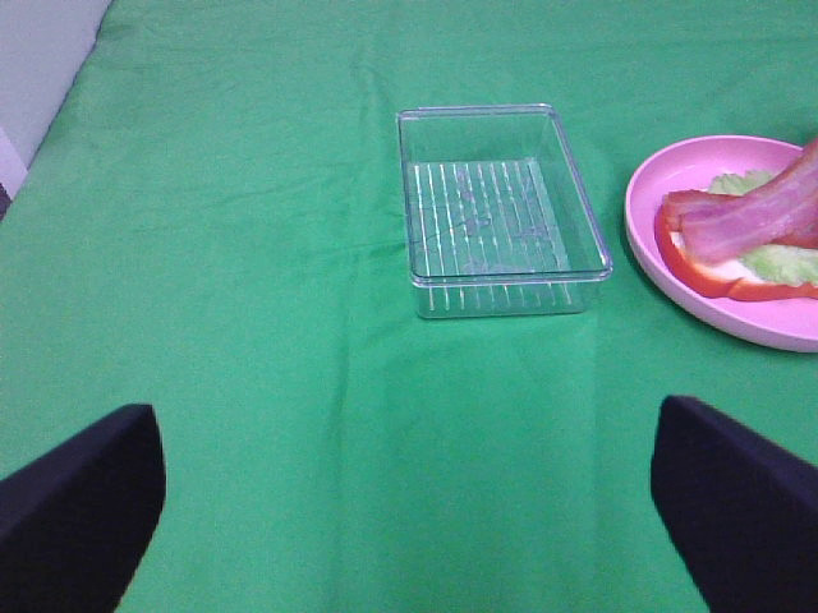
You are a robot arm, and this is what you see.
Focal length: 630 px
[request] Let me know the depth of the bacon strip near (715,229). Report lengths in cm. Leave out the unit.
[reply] 46.4
